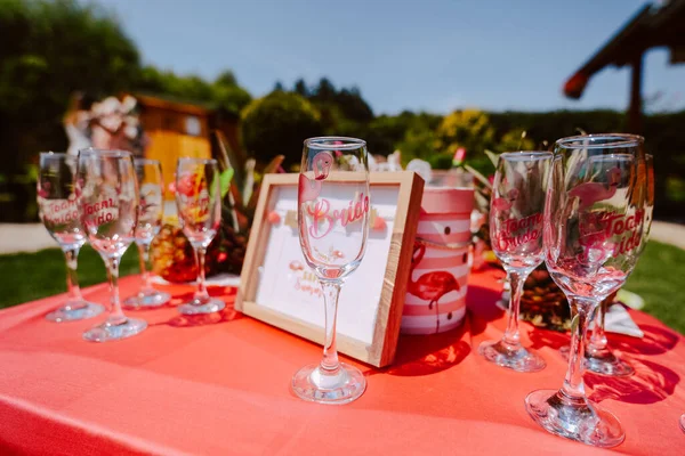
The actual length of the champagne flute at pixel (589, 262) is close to 19 cm.
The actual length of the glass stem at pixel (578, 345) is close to 7 cm.
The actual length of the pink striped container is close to 13 cm.
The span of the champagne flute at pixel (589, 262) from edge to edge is 5 cm.
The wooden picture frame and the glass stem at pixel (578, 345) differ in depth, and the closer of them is the glass stem.
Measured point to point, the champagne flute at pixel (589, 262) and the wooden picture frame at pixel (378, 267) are 16 cm apart.
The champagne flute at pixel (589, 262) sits 28 cm from the camera.
